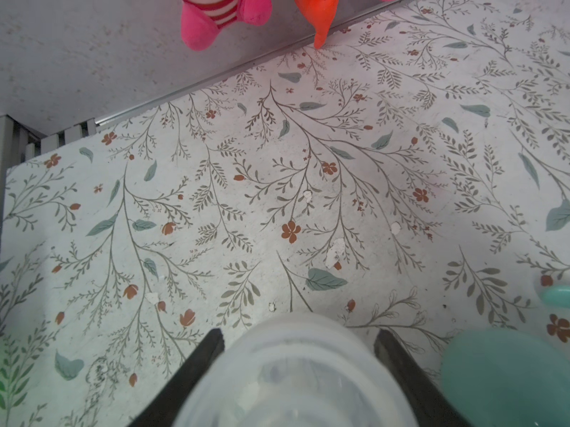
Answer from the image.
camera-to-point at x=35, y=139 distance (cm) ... 34.8
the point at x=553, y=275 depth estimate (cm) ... 17.3
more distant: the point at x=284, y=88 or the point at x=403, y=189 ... point at x=284, y=88
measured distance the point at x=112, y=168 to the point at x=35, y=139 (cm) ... 17.3
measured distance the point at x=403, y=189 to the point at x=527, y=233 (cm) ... 10.4
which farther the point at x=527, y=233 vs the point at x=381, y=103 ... point at x=381, y=103
